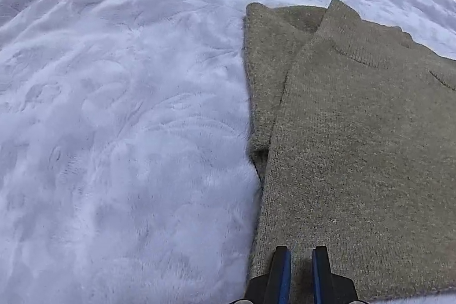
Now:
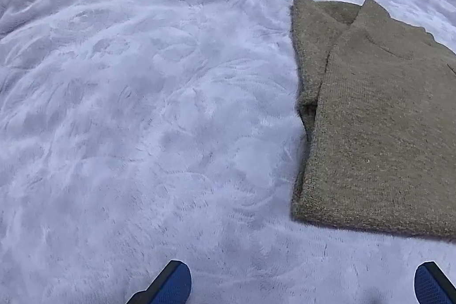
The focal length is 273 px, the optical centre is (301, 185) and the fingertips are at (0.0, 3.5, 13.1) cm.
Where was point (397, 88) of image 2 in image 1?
[371, 117]
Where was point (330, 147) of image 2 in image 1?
[283, 216]
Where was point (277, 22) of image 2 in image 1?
[226, 39]
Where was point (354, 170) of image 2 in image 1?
[317, 235]
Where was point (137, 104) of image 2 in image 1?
[68, 169]
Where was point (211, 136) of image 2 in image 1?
[147, 208]
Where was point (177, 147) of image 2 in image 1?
[111, 224]
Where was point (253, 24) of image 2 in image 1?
[198, 46]
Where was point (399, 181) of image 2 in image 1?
[375, 238]
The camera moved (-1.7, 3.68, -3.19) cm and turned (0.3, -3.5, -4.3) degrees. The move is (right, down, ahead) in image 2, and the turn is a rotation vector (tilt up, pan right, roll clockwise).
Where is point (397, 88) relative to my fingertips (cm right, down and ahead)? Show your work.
Same point in image 1: (371, 117)
Lens distortion: too large to triangulate
Depth ~ 22.1 cm
Right of the camera ~ 8.5 cm
Down from the camera ~ -8.6 cm
From the fingertips = (right, down, depth) - fingertips = (8.5, -8.6, 22.1) - (0.0, 3.5, 13.1) = (8.5, -12.1, 9.0) cm
Is that point where the fingertips would close? no
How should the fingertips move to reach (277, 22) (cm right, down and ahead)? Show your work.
Same point in image 1: (226, 39)
Lens distortion: too large to triangulate
Depth ~ 23.4 cm
Right of the camera ~ -2.4 cm
Down from the camera ~ -16.1 cm
From the fingertips = (right, down, depth) - fingertips = (-2.4, -16.1, 23.4) - (0.0, 3.5, 13.1) = (-2.4, -19.6, 10.3) cm
Is that point where the fingertips would close? no
